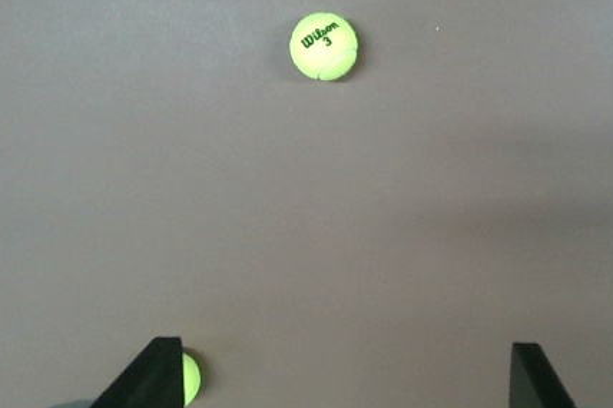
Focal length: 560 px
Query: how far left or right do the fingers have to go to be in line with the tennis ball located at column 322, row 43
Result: 1.9 inches left.
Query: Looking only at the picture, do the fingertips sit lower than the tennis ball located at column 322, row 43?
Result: Yes.
